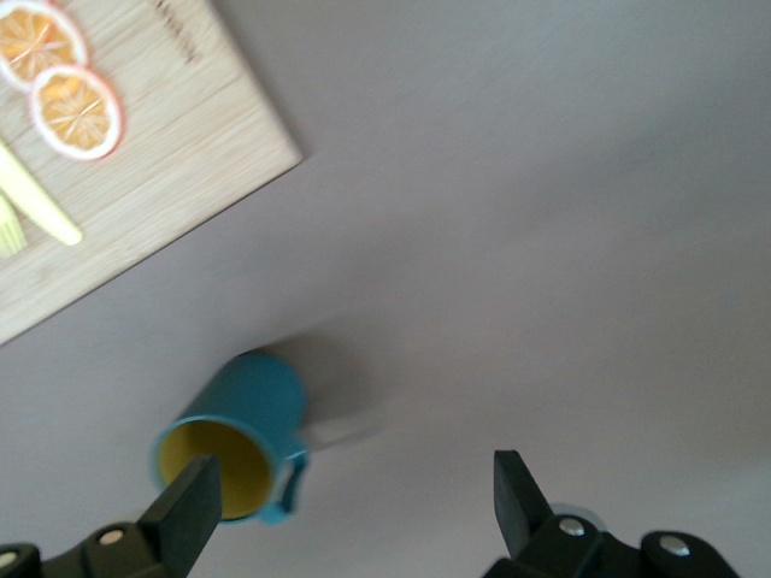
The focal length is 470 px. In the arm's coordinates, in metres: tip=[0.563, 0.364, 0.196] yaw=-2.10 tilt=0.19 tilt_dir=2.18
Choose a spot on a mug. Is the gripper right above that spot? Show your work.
Mug: at (245, 416)
Where the gripper would land: (392, 296)
Offset right in the picture ~ -0.086 m
Offset up in the picture ~ -0.051 m
Picture right, in the arm's axes = (cos(yaw), sin(yaw)) = (cos(-2.10), sin(-2.10)) = (-0.505, -0.863)
Picture up, in the arm's axes = (-sin(yaw), cos(yaw)) = (0.863, -0.505)
Move = offset right * picture right + offset up * picture up = -0.086 * (-0.505, -0.863) + (-0.051) * (0.863, -0.505) = (-0.001, 0.100) m
New position = tip + move = (0.563, 0.364) + (-0.001, 0.100) = (0.562, 0.464) m
Length of the move = sqrt((-0.001)**2 + 0.100**2) = 0.100 m
Lined up (within 0.02 m)? 0.100 >= 0.02, so no
